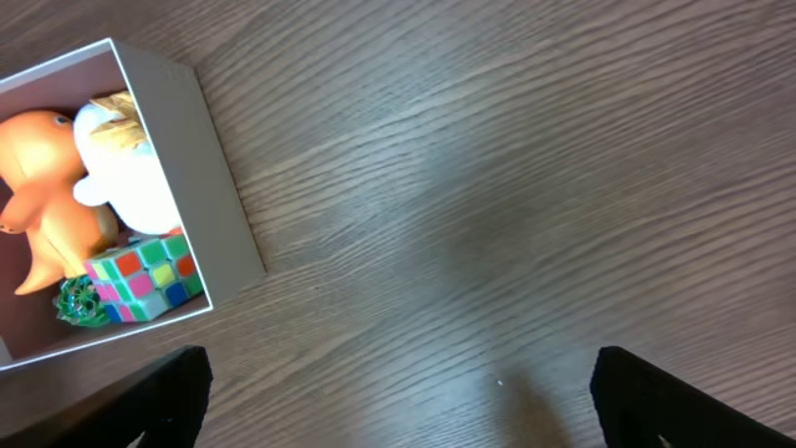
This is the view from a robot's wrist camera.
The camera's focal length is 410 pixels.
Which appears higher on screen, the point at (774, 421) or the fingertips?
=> the fingertips
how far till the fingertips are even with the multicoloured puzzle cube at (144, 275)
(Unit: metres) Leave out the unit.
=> 0.192
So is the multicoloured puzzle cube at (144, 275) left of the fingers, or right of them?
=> left
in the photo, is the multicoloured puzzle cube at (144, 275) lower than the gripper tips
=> no
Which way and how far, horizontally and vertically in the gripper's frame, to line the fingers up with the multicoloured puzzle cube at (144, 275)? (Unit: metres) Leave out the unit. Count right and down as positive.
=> [-0.194, 0.095]
